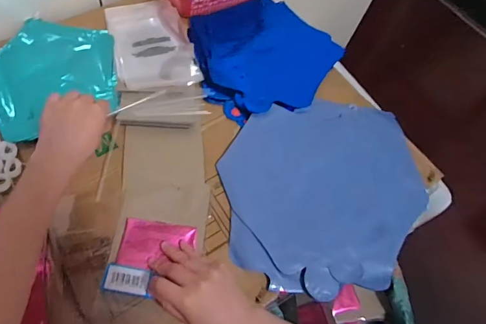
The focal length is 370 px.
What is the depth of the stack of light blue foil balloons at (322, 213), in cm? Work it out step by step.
Opposite edges: (225, 195), (428, 195)
Real span ≈ 28.9 cm
Span in the image = 428 - 225 = 203 px
Distance from the camera = focal length · real span / span in the image = 370 · 28.9 / 203 = 52.7 cm
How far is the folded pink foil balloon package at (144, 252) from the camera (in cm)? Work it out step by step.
Opposite edges: (122, 235), (196, 248)
Real span ≈ 9.4 cm
Span in the image = √((196 - 122)² + (248 - 235)²) = 75 px
Distance from the camera = focal length · real span / span in the image = 370 · 9.4 / 75 = 46.4 cm
